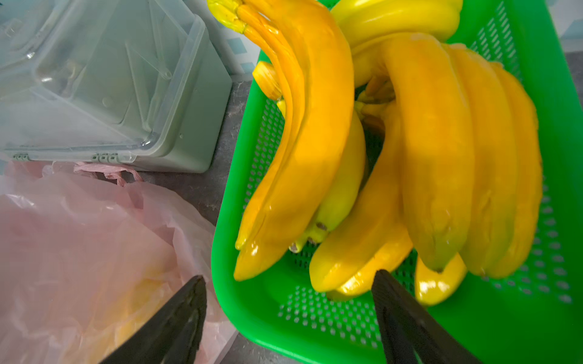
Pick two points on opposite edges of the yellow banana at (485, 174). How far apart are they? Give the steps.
Actual size ≈ 13.4 cm
Edge pixels: (477, 54), (492, 263)
Size in the image = √((492 − 477)² + (263 − 54)²) = 210 px
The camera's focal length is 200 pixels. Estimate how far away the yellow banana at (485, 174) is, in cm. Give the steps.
Distance from the camera = focal length × actual size ÷ size in the image = 200 × 13.4 ÷ 210 = 12.8 cm
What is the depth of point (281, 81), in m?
0.193
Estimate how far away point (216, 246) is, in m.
0.199
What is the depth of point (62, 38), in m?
0.183
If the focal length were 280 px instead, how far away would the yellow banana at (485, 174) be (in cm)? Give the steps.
Distance from the camera = focal length × actual size ÷ size in the image = 280 × 13.4 ÷ 210 = 17.9 cm
